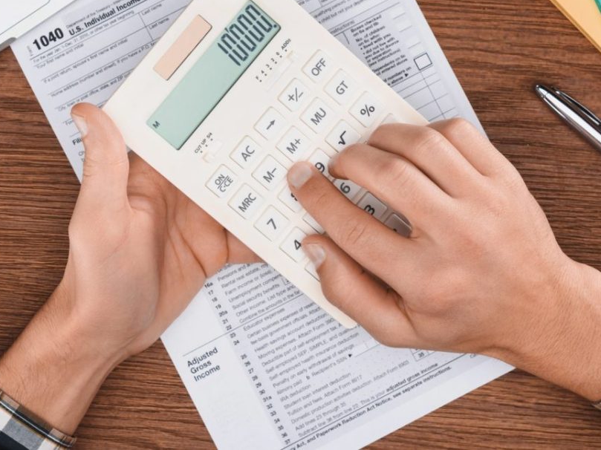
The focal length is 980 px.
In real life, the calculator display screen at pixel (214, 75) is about 8.3 cm long.
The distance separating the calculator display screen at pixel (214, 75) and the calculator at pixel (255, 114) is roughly 2.9 cm.
